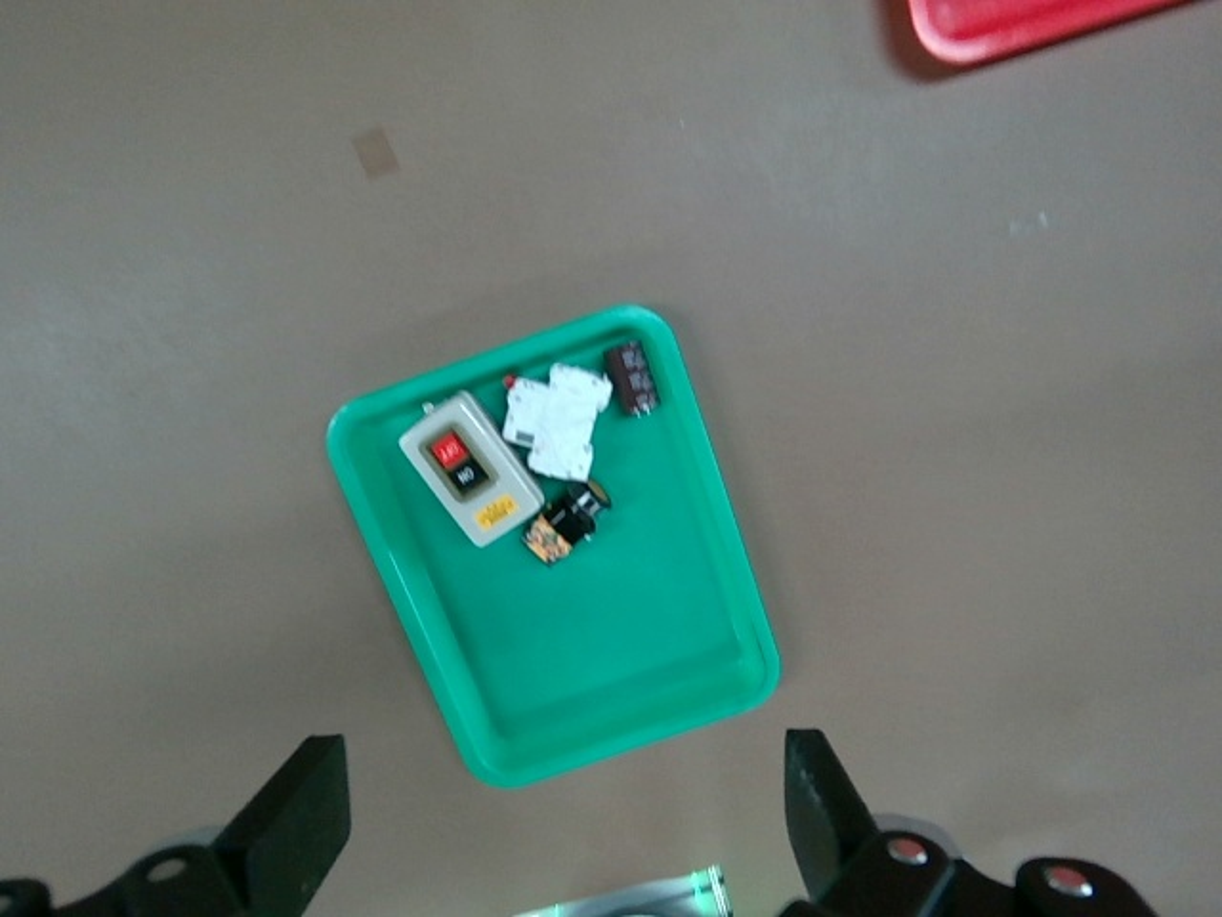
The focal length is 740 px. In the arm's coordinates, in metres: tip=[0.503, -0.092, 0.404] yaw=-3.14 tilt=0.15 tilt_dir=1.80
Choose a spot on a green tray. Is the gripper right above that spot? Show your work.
Green tray: at (569, 663)
Where the gripper would land: (584, 435)
Error right in the picture ≈ -0.018 m
Error up in the picture ≈ -0.195 m
Picture right, in the arm's axes = (cos(yaw), sin(yaw)) = (cos(-3.14), sin(-3.14)) = (-1.000, -0.002)
Picture up, in the arm's axes = (-sin(yaw), cos(yaw)) = (0.002, -1.000)
Move = error right × picture right + error up × picture up = -0.018 × (-1.000, -0.002) + (-0.195) × (0.002, -1.000) = (0.018, 0.195) m
Target = tip + move = (0.503, -0.092) + (0.018, 0.195) = (0.521, 0.103) m
Distance to move = √(0.018² + 0.195²) = 0.196 m
Lined up (within 0.02 m)? 0.196 ≥ 0.02, so no
